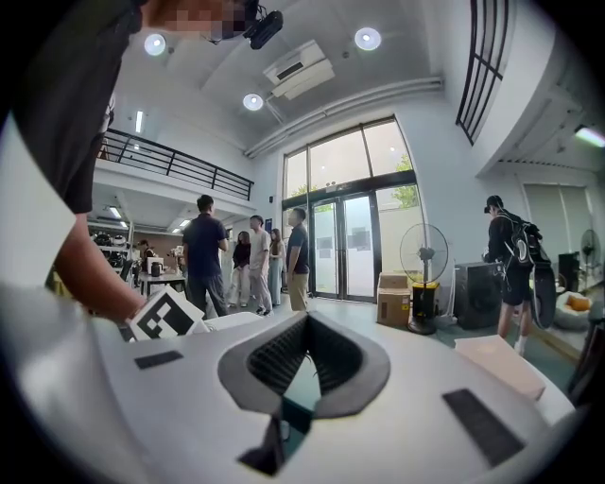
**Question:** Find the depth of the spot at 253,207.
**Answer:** Approx. 4.60 m.

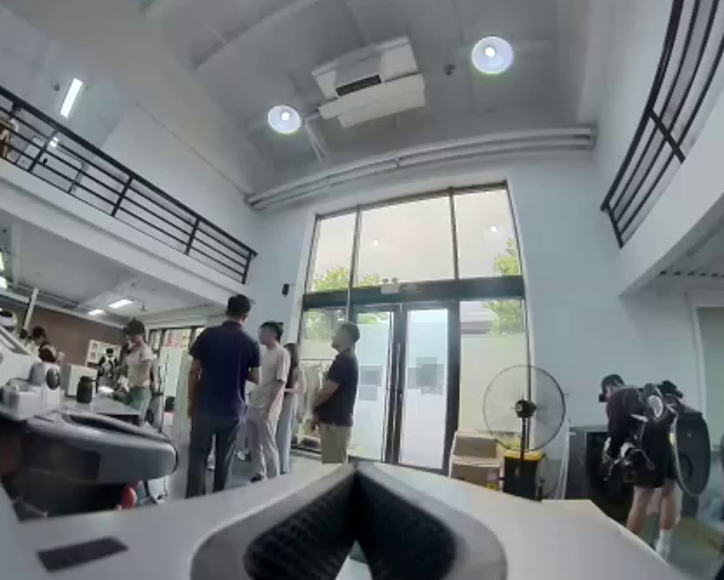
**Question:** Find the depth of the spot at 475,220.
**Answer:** Approx. 4.18 m.

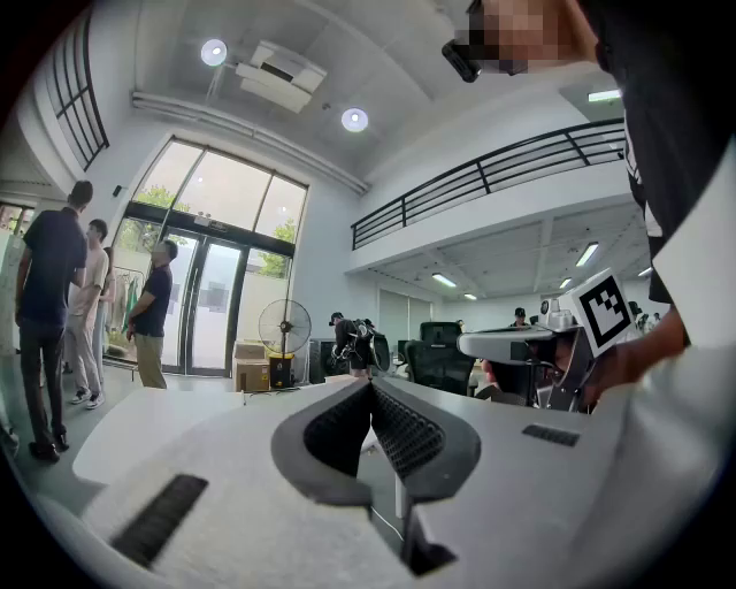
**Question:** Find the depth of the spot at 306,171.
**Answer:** Approx. 3.72 m.

